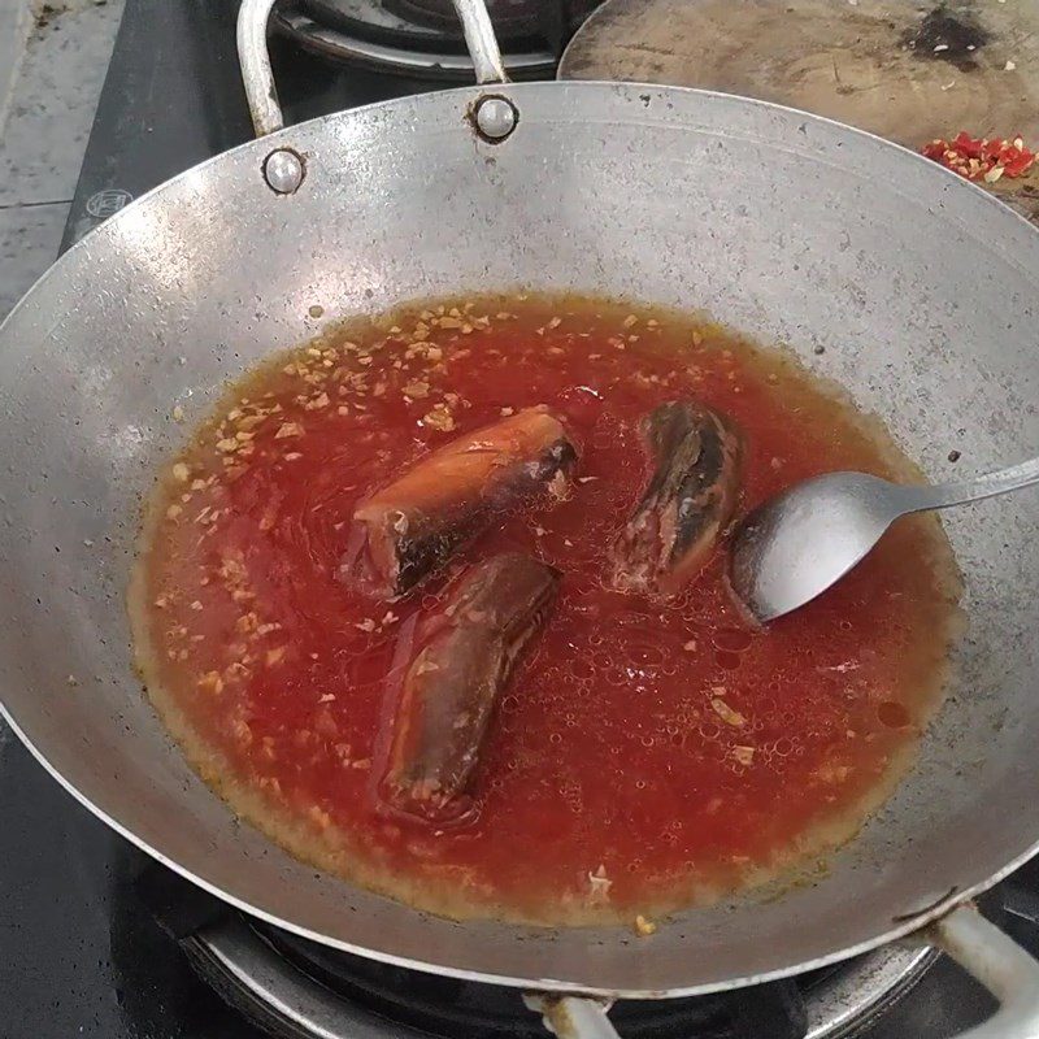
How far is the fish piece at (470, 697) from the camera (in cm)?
36.2
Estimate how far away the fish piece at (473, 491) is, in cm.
40.8
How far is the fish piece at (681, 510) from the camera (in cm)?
40.2
